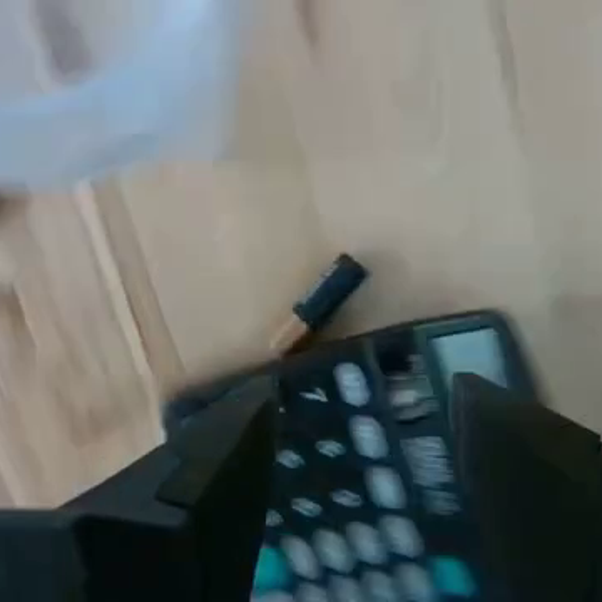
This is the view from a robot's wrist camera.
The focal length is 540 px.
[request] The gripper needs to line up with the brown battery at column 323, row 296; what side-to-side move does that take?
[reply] 1.1 centimeters left
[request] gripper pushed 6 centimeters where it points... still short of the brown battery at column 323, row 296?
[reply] Yes
